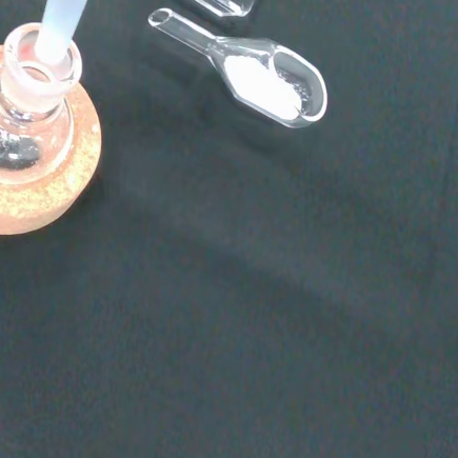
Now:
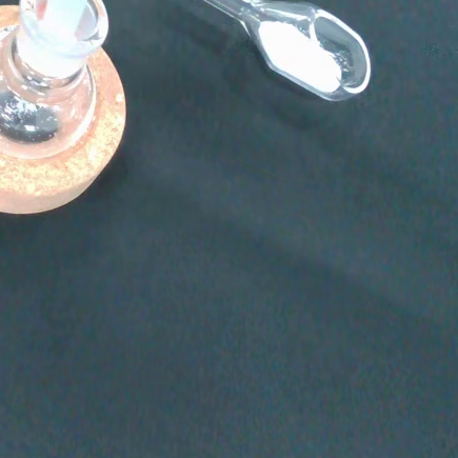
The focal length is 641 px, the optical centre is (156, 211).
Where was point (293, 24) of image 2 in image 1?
[255, 58]
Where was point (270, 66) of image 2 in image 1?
[235, 97]
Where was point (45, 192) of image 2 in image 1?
[27, 214]
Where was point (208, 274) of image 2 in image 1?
[180, 288]
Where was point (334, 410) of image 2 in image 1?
[297, 413]
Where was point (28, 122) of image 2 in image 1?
[12, 151]
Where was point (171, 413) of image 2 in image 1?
[145, 418]
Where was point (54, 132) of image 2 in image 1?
[35, 160]
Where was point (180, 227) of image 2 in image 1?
[153, 246]
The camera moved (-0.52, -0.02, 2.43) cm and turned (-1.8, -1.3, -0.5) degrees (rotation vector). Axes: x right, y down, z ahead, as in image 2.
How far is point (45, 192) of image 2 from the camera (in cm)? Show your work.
In image 1: (27, 214)
Lens distortion: small
Corrected for the turn = (27, 214) rotated by (1.8, 1.3, 0.5) degrees = (42, 193)
Disparity in x = 42 - 45 = -3 px, too small to triangulate
Depth by eye: about 24.3 cm
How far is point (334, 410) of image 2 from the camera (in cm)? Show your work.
In image 1: (297, 413)
Lens distortion: small
Corrected for the turn = (297, 413) rotated by (1.8, 1.3, 0.5) degrees = (309, 393)
Disparity in x = 309 - 334 = -25 px
Pixels from centre = 309 - 156 = 153 px
Depth = (focal length * move right - pixels from centre * move ahead) / disparity = (641 * (-0.52) - 153 * 2.43) / (-25) = (-333.32 - 371.79) / (-25) = -705.11 / (-25) = 28.2 cm
